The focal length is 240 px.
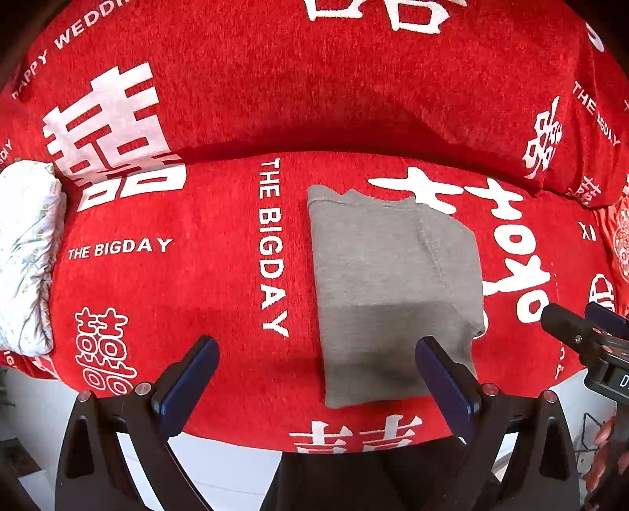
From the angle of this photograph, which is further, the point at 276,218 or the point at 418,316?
the point at 276,218

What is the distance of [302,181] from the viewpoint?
408 millimetres

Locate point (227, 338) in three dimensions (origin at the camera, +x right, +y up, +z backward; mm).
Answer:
(-131, -106, -332)

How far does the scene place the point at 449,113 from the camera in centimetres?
29.3

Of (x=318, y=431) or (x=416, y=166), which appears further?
(x=416, y=166)

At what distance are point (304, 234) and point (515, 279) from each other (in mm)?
408

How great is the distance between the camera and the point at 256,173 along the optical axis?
0.42 meters

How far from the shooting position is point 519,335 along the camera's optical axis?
32.1cm

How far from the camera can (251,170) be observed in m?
0.42

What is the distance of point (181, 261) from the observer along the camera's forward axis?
38.0 centimetres

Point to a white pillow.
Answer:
(24, 252)

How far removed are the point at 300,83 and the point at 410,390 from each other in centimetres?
45.4

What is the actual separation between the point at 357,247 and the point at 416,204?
0.13 m

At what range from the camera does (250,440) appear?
0.31 metres

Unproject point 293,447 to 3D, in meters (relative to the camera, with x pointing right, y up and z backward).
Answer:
(-0.039, -0.300, -0.319)

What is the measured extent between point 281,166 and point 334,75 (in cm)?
19.9

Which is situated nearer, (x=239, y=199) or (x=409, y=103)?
(x=409, y=103)

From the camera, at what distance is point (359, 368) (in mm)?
280
